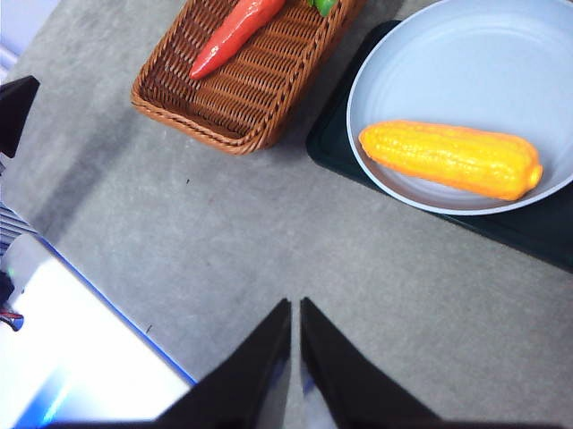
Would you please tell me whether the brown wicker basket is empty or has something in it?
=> It has something in it
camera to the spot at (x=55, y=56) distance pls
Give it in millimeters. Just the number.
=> 651
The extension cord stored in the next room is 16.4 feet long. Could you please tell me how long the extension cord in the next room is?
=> 16.4 feet
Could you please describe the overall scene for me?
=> A grey surface holds a brown wicker basket with a red item and a green item in it. To the right, a light-blue plate carrying an orange-yellow ear of corn sits on a dark base. A blurry dark shape is at the bottom edge, and a glossy white surface is at the lower left.
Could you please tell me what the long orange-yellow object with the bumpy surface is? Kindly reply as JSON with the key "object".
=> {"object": "corn"}
